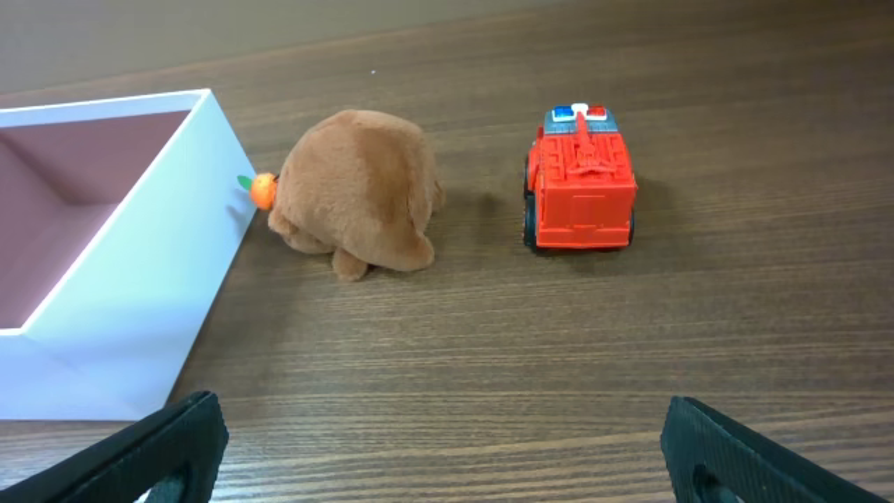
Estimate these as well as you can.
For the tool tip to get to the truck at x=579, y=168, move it 2.8 inches to the right, 0.4 inches up and 6.4 inches forward.
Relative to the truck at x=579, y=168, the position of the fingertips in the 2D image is lower.
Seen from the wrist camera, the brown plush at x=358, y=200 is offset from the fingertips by 1.9 inches to the left.
